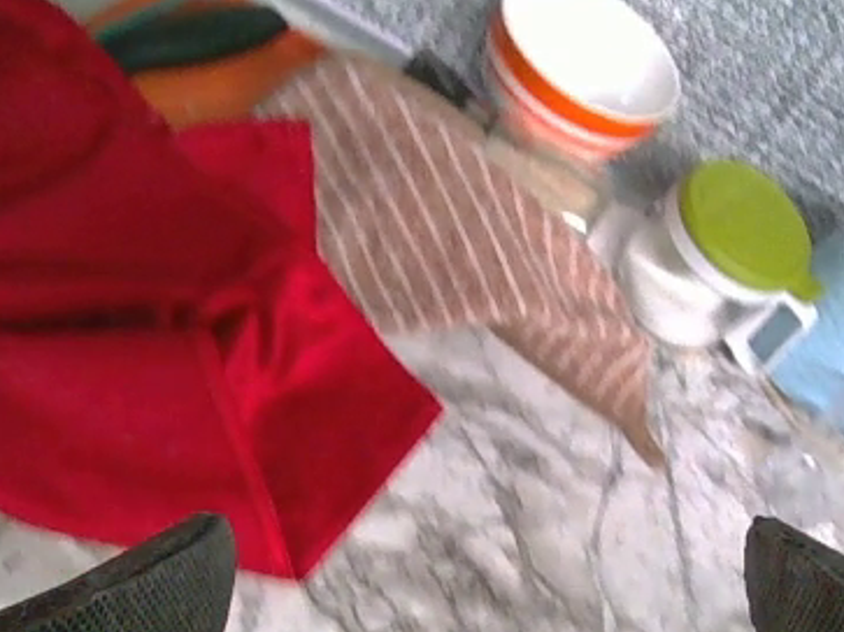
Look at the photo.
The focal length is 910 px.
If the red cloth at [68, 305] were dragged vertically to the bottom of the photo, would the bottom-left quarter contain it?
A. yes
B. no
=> A
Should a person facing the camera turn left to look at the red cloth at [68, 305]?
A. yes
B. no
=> B
